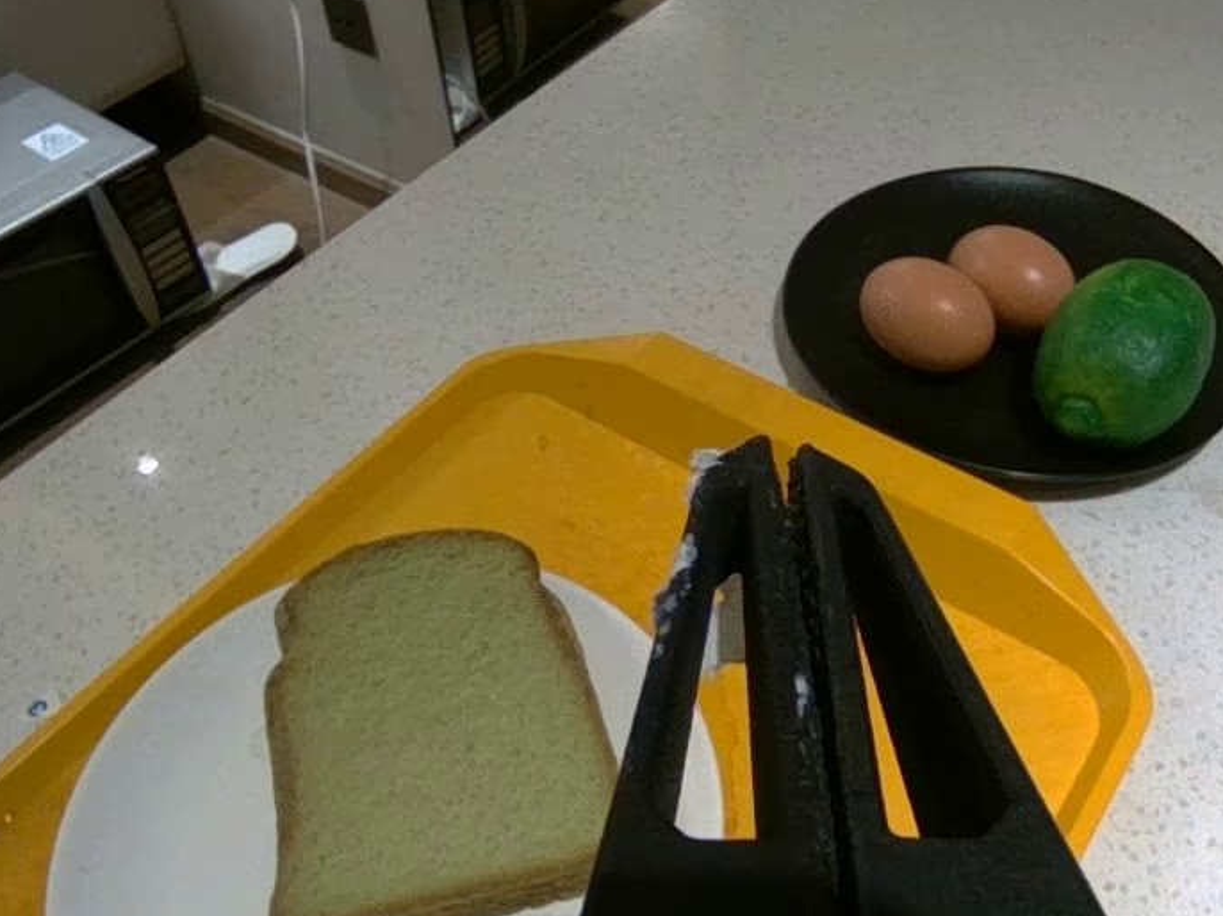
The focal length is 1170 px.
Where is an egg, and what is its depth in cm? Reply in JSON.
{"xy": [931, 325], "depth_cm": 48.2}
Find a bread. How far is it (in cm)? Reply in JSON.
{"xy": [439, 747], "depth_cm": 37.1}
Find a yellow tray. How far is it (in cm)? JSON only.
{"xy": [574, 423], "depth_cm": 49.5}
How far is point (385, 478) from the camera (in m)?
0.467
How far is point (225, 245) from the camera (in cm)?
203.6
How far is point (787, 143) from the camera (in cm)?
63.1
